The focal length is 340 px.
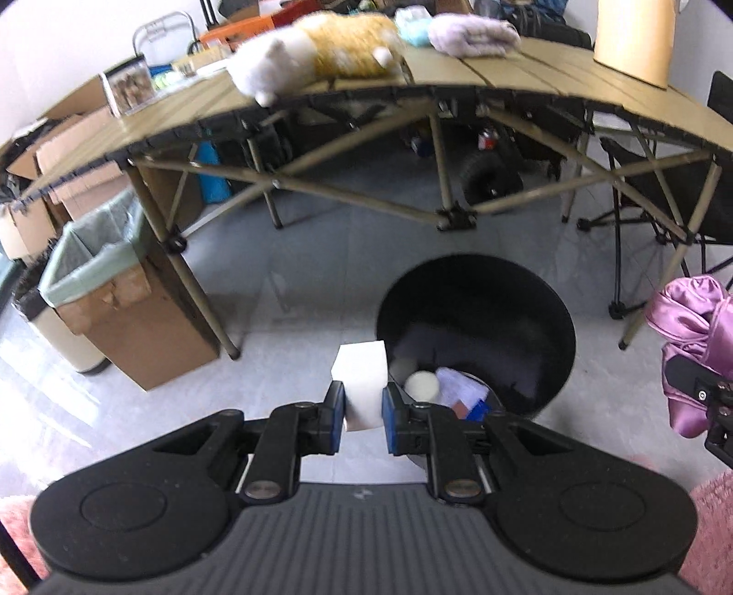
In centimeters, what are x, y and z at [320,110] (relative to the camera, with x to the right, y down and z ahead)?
(-11.2, -49.0, 75.6)

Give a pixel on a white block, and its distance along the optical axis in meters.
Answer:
(361,385), 0.143 meters

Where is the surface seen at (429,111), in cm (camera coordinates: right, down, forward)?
(6.3, -19.0, 29.2)

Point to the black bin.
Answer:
(477, 339)

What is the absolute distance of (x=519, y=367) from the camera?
0.460 metres

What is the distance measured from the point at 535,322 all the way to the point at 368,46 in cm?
36.0

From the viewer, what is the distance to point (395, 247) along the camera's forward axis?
831 millimetres

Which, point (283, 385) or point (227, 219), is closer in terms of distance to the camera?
point (283, 385)

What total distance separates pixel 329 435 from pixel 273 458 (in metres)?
0.026

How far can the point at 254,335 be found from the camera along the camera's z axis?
0.708 meters

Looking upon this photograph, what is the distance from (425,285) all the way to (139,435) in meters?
0.643

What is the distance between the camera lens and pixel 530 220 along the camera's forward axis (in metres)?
0.851

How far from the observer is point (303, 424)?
0.096m

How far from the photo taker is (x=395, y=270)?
0.781 metres

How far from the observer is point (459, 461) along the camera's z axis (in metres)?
0.069

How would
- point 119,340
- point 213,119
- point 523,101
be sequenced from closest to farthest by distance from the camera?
point 523,101
point 213,119
point 119,340

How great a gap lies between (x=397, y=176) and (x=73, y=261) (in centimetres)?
94.0

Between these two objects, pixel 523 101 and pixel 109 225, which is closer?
pixel 523 101

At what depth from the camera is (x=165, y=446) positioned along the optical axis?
70 millimetres
